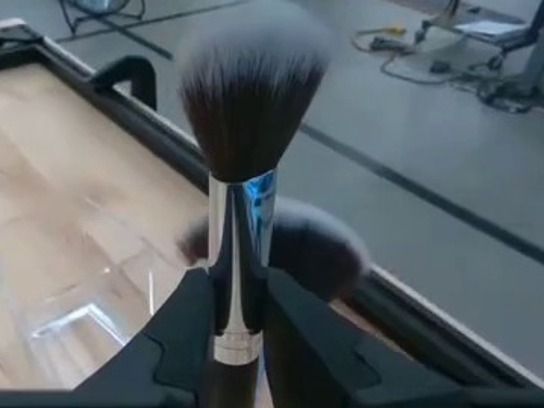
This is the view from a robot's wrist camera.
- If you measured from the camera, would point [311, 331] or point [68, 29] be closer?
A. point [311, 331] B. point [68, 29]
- A
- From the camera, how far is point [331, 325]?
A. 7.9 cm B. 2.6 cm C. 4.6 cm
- A
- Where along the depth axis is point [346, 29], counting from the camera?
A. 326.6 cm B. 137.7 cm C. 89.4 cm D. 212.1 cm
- A
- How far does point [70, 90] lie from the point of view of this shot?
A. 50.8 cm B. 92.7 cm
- A
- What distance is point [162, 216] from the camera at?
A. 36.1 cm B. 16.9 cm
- A
